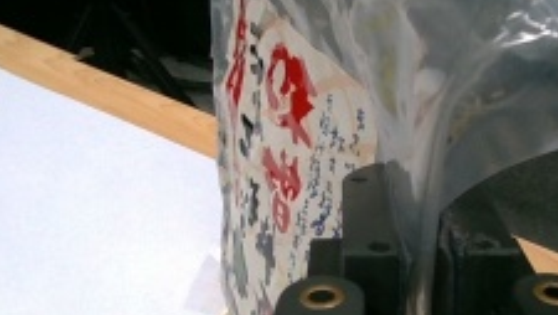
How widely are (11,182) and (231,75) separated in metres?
0.36

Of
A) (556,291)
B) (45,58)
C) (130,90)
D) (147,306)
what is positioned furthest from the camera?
(45,58)

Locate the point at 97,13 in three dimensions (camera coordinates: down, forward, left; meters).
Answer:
(-0.399, 1.597, 0.493)

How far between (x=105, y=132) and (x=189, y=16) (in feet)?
4.11

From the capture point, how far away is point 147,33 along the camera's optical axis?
1713mm

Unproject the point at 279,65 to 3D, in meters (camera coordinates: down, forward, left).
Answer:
(-0.022, 0.132, 0.000)

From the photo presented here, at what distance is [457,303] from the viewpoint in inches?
2.90

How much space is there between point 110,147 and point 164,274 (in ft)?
0.53

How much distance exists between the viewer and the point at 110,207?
17.77 inches

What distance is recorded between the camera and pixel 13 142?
515 mm

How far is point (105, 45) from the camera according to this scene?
1.64 m

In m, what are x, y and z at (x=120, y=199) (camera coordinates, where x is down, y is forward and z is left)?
(0.034, 0.458, 0.125)

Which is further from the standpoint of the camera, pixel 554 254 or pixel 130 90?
pixel 130 90

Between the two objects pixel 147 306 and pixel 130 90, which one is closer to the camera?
pixel 147 306

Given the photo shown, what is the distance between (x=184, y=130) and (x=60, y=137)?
4.24 inches

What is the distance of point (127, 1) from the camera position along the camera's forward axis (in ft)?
5.45

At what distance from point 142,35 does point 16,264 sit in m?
1.32

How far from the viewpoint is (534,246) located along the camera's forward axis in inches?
17.19

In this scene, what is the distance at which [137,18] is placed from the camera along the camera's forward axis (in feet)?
5.55

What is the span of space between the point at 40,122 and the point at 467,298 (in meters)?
0.53

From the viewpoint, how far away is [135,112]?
56.6cm

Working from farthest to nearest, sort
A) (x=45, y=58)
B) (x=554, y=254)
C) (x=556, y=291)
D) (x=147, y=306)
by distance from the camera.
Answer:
(x=45, y=58) → (x=554, y=254) → (x=147, y=306) → (x=556, y=291)

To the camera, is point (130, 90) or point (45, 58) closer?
point (130, 90)
